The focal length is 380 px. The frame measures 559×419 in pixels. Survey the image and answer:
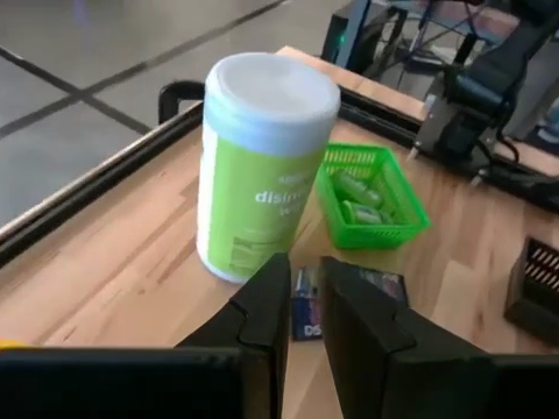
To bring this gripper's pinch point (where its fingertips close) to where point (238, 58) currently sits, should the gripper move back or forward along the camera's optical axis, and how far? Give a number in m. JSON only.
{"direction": "forward", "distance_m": 0.204}

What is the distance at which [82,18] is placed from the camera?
280.1 cm

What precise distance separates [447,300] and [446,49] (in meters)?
2.938

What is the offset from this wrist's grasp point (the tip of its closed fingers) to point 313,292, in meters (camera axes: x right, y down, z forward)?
(0.031, 0.072, 0.309)

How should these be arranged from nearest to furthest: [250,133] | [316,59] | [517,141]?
[250,133]
[517,141]
[316,59]

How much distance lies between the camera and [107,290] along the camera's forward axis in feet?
1.249

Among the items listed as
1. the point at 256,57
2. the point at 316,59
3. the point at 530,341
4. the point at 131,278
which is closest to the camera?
the point at 256,57

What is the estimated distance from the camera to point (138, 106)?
2133 millimetres

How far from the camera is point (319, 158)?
12.12 inches

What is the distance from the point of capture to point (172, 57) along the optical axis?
2.618 meters

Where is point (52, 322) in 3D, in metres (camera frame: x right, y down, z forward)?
(-0.215, 0.108, 0.348)

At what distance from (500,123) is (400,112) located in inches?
7.26

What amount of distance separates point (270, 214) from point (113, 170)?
26.1 cm

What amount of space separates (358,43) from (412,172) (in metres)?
1.492

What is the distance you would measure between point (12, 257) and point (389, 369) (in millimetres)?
437

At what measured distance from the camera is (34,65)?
2.236 metres

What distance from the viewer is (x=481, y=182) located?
642 mm

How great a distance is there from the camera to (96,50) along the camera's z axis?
2511 millimetres

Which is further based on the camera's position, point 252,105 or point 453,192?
point 453,192

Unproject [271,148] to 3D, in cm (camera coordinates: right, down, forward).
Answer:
(-0.6, -4.5, 27.6)

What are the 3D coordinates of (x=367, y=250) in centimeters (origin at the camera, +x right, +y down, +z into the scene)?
(11.2, 5.3, 48.6)

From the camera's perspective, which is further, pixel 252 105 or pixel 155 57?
pixel 155 57

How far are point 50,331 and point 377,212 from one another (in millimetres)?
380

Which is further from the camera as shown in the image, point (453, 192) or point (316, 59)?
point (316, 59)

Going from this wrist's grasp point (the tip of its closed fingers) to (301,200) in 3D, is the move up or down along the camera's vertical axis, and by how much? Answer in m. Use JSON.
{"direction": "up", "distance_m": 0.028}

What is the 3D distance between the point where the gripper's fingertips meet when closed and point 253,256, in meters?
0.269

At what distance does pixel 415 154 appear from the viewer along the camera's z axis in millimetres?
653
